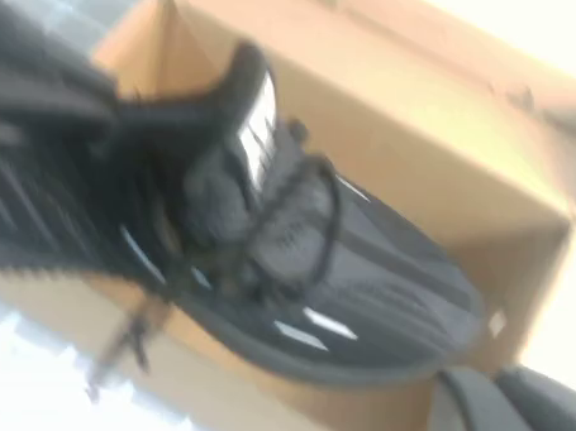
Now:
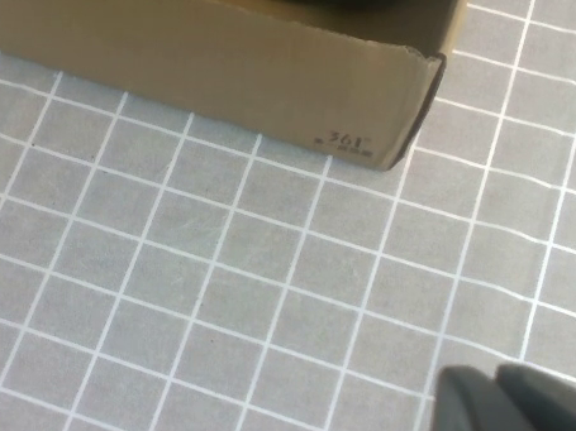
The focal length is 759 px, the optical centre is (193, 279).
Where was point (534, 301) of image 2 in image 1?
out of view
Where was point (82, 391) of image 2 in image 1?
out of view
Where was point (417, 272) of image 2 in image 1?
out of view
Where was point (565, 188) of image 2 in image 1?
out of view
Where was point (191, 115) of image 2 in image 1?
[189, 418]
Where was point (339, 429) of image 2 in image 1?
out of view
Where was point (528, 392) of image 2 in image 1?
on the gripper
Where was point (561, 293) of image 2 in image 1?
out of view
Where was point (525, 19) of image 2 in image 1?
hidden
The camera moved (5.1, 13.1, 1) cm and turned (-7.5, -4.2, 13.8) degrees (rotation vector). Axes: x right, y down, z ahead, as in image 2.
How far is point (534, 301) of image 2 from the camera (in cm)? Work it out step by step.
In image 1: out of view, so can't triangulate
Depth by eye ≈ 46.2 cm
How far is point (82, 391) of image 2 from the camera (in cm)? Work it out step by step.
In image 1: out of view, so can't triangulate
Depth by eye ≈ 45.8 cm
